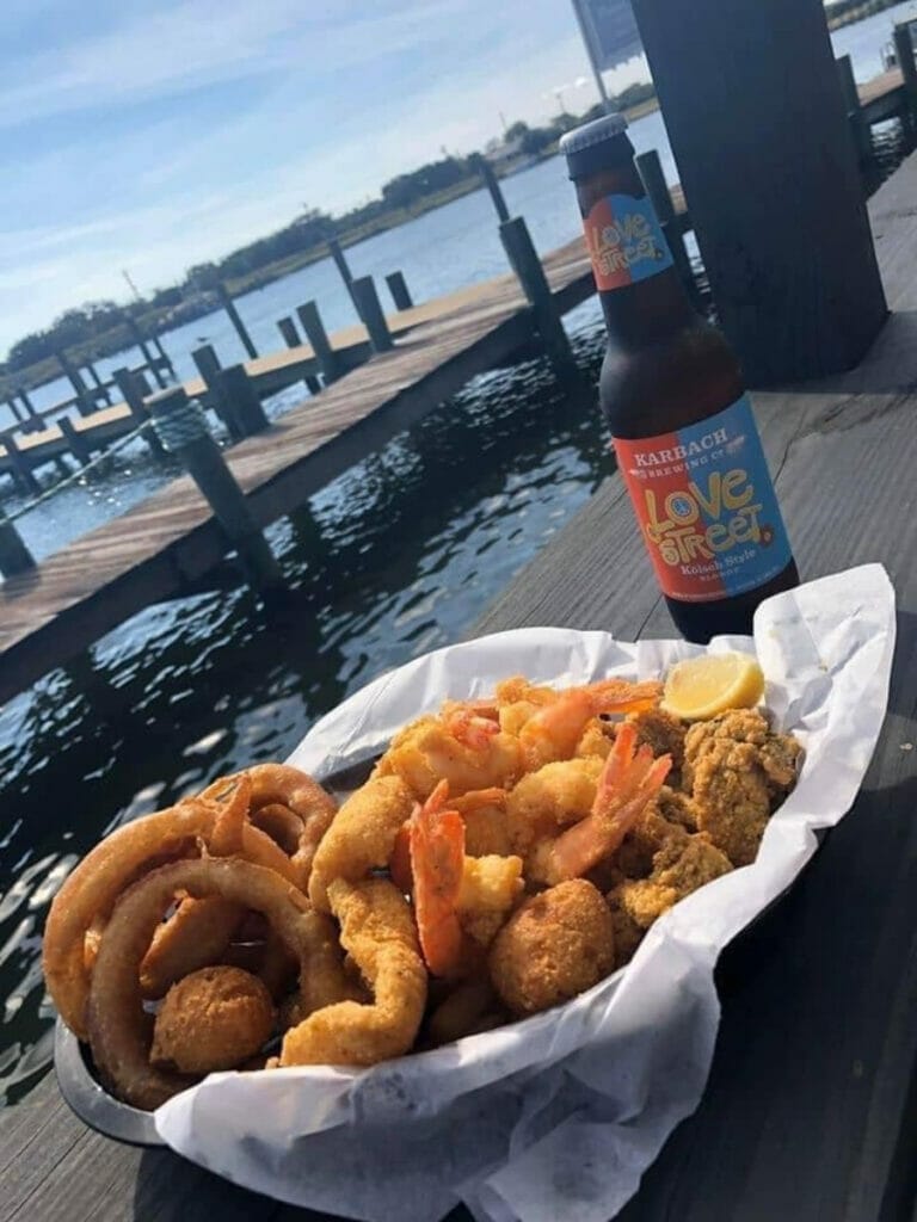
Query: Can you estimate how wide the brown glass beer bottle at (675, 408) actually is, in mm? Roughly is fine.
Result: 57 mm
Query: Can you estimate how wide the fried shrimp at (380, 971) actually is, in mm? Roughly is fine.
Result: 29 mm
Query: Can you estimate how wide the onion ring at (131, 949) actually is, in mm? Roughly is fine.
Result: 84 mm
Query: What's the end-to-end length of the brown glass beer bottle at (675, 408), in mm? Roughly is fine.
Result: 219 mm
